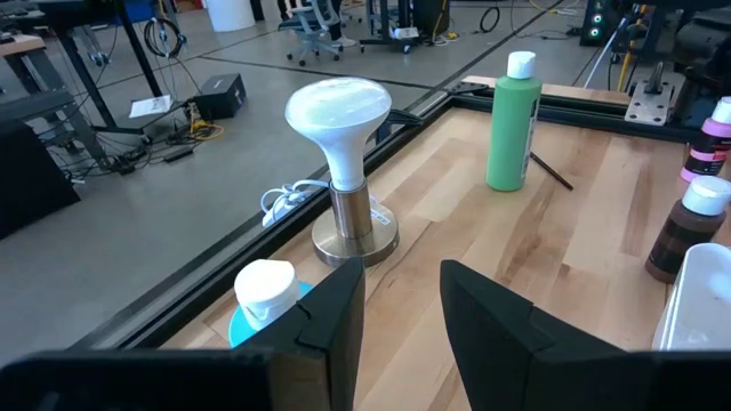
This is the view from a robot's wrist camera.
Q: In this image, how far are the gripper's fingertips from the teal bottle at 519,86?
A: 35.6 centimetres
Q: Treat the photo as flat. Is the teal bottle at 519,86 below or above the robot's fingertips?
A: above
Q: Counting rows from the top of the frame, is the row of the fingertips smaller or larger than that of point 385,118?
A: larger
